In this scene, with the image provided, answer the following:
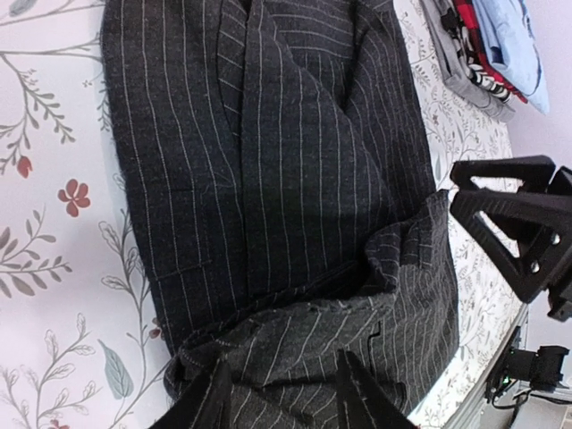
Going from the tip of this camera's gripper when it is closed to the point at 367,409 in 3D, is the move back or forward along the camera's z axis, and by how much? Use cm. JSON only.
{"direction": "back", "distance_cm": 3.4}

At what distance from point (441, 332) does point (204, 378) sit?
25.7 centimetres

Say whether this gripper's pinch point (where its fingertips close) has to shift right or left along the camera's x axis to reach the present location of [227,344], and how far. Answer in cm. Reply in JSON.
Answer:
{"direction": "left", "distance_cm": 2.7}

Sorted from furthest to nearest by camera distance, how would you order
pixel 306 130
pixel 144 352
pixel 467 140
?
pixel 467 140
pixel 306 130
pixel 144 352

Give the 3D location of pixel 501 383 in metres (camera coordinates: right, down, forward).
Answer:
(0.436, 0.346, 0.431)

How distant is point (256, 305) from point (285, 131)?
9.7 centimetres

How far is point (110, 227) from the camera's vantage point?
13.2 centimetres

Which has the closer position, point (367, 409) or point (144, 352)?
point (367, 409)

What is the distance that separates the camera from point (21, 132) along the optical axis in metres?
0.107

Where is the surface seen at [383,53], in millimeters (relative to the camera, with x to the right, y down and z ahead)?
(85, -132, 223)

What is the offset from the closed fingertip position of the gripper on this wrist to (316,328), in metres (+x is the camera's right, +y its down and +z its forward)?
(0.017, 0.008, 0.052)

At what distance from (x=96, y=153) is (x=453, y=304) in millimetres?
323

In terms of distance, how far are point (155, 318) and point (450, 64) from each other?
16.30 inches

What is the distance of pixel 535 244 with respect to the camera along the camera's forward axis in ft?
0.422

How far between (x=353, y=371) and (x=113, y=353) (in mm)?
119

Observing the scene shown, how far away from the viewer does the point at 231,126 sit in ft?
0.523

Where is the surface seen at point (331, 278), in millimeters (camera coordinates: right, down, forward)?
(28, 40, 173)

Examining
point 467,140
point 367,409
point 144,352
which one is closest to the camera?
point 367,409

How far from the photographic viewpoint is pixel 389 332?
7.91 inches

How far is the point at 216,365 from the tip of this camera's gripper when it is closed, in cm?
2.4

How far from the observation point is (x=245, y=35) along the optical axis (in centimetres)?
15.2

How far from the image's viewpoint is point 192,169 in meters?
0.142

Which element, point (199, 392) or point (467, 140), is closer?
point (199, 392)

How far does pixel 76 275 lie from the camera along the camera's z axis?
12.0 centimetres

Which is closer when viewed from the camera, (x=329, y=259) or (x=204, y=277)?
(x=204, y=277)

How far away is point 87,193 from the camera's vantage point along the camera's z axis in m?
0.126

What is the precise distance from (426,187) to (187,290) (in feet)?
0.739
